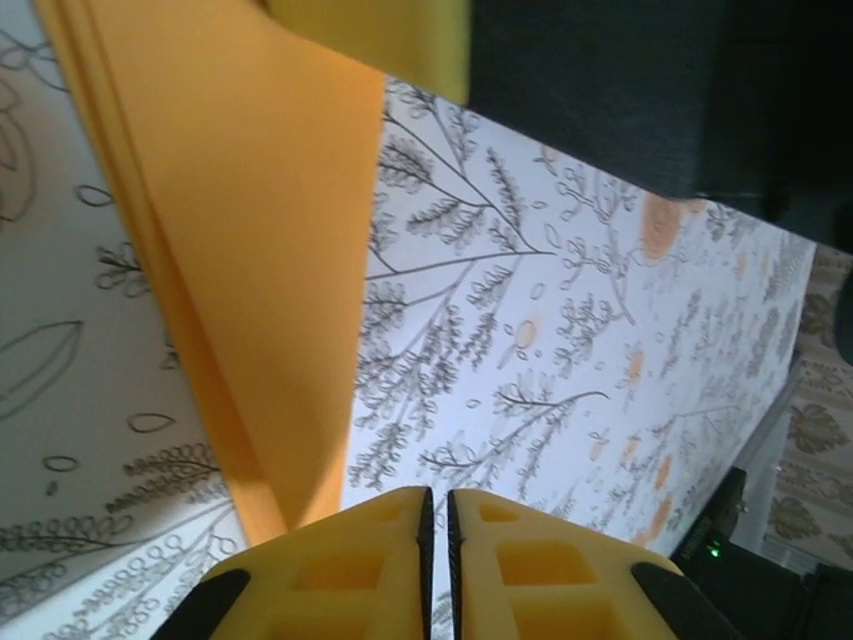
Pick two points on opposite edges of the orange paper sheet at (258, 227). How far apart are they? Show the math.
Actual span ≈ 4.6 cm
Endpoints: (148, 271), (373, 182)
Apparent span = sqrt((373 - 148)^2 + (271 - 182)^2) = 242 px
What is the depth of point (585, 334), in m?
0.189
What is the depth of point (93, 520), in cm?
8.3
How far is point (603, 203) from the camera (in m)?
0.176
